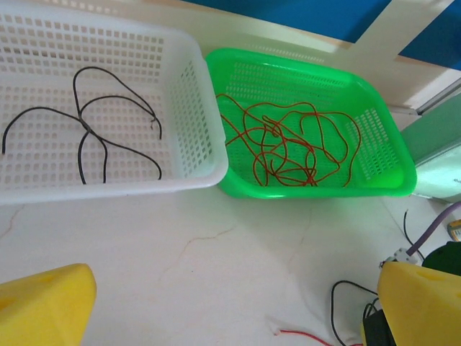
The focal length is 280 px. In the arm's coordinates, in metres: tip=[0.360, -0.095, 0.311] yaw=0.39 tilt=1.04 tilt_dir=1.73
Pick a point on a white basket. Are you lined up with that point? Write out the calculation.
White basket: pixel (48, 42)
Going straight down, the gripper lands at: (143, 326)
Error right in the picture ≈ -0.186 m
Error up in the picture ≈ 0.334 m
Picture right, in the arm's axes = (cos(yaw), sin(yaw)) = (cos(0.39), sin(0.39)) = (0.925, 0.380)
Picture up, in the arm's axes = (-sin(yaw), cos(yaw)) = (-0.380, 0.925)
Move = error right · picture right + error up · picture up = -0.186 · (0.925, 0.380) + 0.334 · (-0.380, 0.925) = (-0.299, 0.238) m
Goal = tip + move = (0.360, -0.095) + (-0.299, 0.238) = (0.061, 0.143) m
Length of the move = √((-0.299)² + 0.238²) = 0.382 m
Lined up (within 0.02 m)? 0.382 ≥ 0.02, so no
